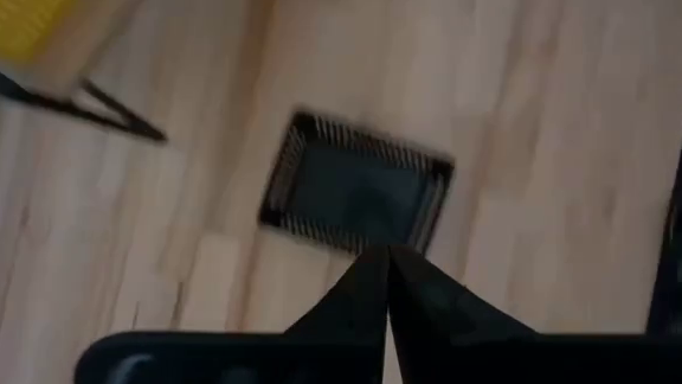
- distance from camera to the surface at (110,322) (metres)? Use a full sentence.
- The camera sees the surface at (110,322) at a depth of 0.399 metres.
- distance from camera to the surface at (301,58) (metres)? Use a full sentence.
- The camera sees the surface at (301,58) at a depth of 0.403 metres.
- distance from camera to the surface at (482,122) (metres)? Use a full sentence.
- The camera sees the surface at (482,122) at a depth of 0.395 metres.
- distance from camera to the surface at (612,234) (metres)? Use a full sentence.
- The camera sees the surface at (612,234) at a depth of 0.386 metres.
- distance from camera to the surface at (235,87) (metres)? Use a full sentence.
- The camera sees the surface at (235,87) at a depth of 0.404 metres.
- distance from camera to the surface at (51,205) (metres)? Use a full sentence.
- The camera sees the surface at (51,205) at a depth of 0.407 metres.
